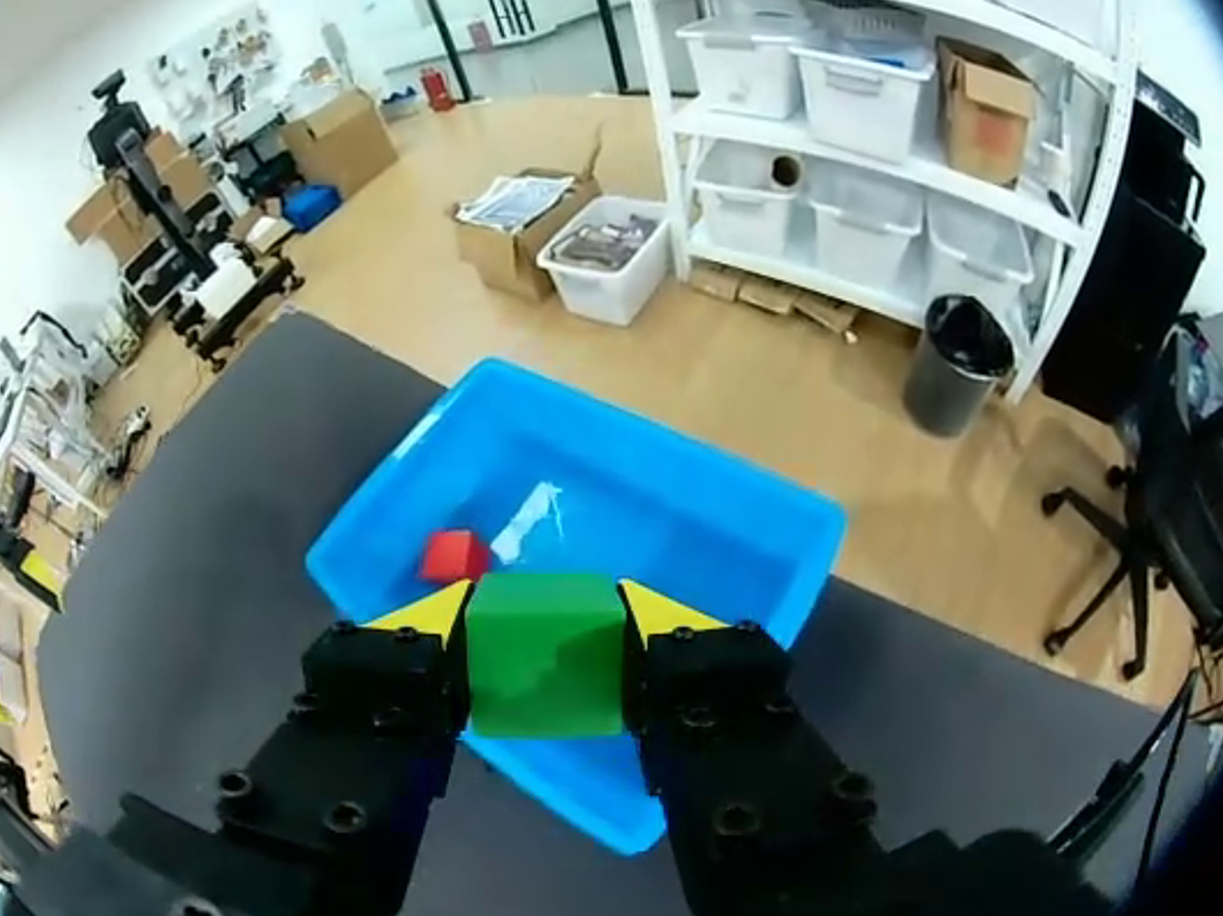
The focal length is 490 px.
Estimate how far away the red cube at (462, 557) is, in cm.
28.7
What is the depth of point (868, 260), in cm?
101.7
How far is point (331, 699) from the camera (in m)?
0.067
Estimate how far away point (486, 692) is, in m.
0.094
